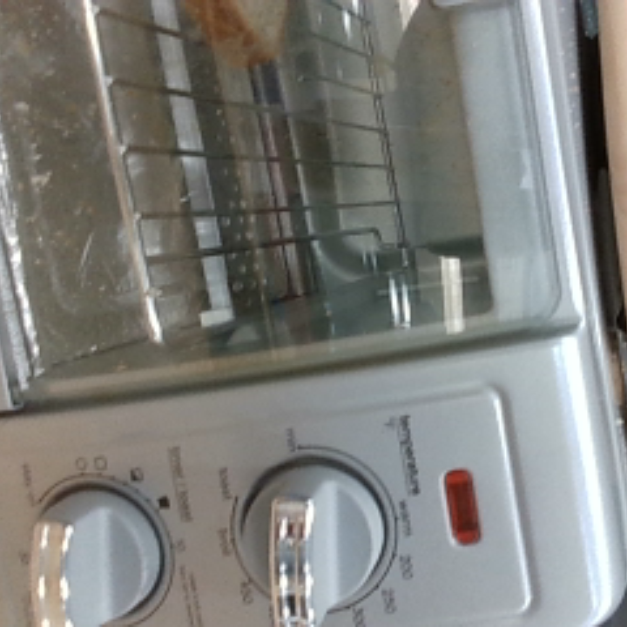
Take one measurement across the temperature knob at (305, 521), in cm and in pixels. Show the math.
True size ≈ 3.6 cm
Opposite edges: (280, 471), (345, 600)
Apparent size = √((345 - 280)² + (600 - 471)²) = 144 px
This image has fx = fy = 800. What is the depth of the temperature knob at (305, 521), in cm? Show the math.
Depth = focal length × true size / apparent size = 800 × 3.6 / 144 = 20.0 cm
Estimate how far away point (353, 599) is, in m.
0.208
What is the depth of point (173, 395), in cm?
21.1
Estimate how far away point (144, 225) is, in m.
0.237
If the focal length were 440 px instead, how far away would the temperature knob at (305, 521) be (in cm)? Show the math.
Depth = focal length × true size / apparent size = 440 × 3.6 / 144 = 11.0 cm
